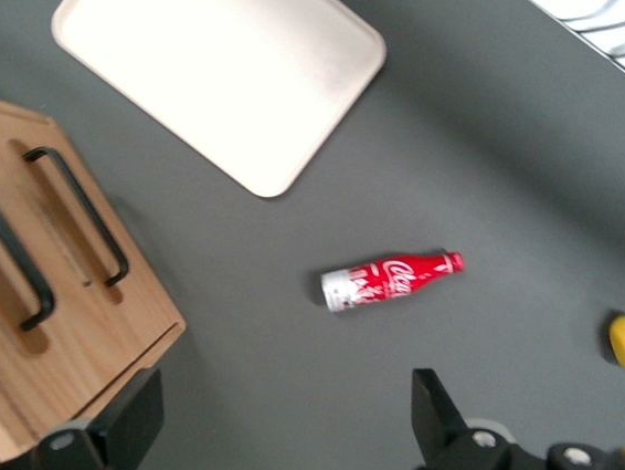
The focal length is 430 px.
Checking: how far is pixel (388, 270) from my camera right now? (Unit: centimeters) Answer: I'd estimate 56.1 centimeters.
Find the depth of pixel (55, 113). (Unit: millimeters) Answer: Close to 575 millimeters.
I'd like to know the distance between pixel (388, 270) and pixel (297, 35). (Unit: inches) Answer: Looks like 13.3 inches.
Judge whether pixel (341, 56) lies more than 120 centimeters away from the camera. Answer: nope
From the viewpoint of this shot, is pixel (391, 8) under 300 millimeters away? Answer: nope
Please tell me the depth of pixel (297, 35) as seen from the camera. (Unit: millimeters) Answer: Estimated at 569 millimeters.
